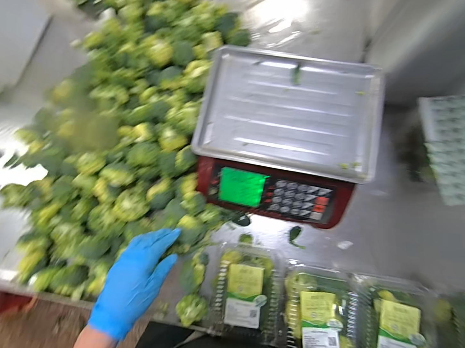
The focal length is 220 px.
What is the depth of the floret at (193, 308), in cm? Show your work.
Opposite edges: (189, 293), (189, 326)
Real span ≈ 7.0 cm
Apparent span = 326 - 293 = 33 px
Distance = focal length · real span / apparent span = 220 · 7.0 / 33 = 46.7 cm
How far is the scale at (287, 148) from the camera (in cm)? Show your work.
Opposite edges: (195, 125), (378, 151)
Real span ≈ 39.1 cm
Apparent span = √((378 - 195)² + (151 - 125)²) = 185 px
Distance = focal length · real span / apparent span = 220 · 39.1 / 185 = 46.5 cm
